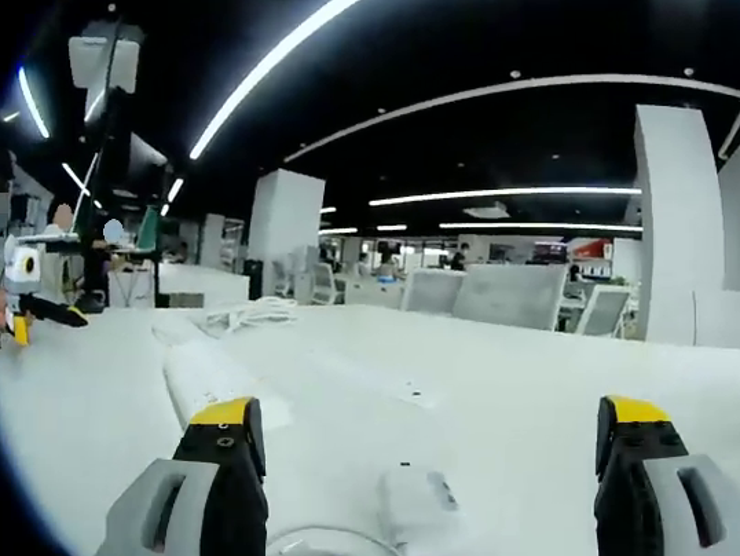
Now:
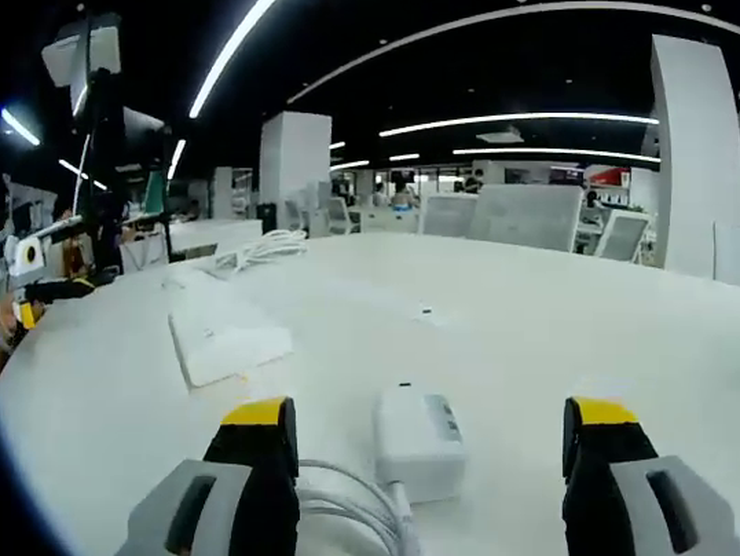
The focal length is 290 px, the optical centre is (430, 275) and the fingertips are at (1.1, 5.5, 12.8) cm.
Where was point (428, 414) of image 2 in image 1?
[430, 490]
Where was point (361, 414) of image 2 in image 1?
[362, 486]
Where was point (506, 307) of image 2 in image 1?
[491, 390]
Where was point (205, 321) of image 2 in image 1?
[198, 379]
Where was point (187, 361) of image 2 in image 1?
[184, 418]
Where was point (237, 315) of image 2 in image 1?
[231, 379]
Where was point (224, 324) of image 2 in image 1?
[219, 385]
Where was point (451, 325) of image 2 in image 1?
[440, 408]
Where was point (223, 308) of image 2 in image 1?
[216, 369]
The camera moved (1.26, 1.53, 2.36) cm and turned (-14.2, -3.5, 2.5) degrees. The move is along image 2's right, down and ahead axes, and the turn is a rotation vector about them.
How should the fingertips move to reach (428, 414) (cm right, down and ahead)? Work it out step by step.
Same point in image 1: (430, 490)
Lens distortion: too large to triangulate
Depth by eye ≈ 11.4 cm
Right of the camera ≈ -0.1 cm
Down from the camera ≈ 5.9 cm
Offset = (right, down, depth) − fingertips = (-0.1, 5.9, 11.4) − (1.1, 5.5, 12.8) = (-1.2, 0.4, -1.4) cm
Between the fingers? yes
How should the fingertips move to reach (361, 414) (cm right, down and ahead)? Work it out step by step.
Same point in image 1: (362, 486)
Lens distortion: too large to triangulate
Depth by eye ≈ 16.1 cm
Right of the camera ≈ -4.3 cm
Down from the camera ≈ 8.6 cm
Offset = (right, down, depth) − fingertips = (-4.3, 8.6, 16.1) − (1.1, 5.5, 12.8) = (-5.4, 3.1, 3.3) cm
Between the fingers? no
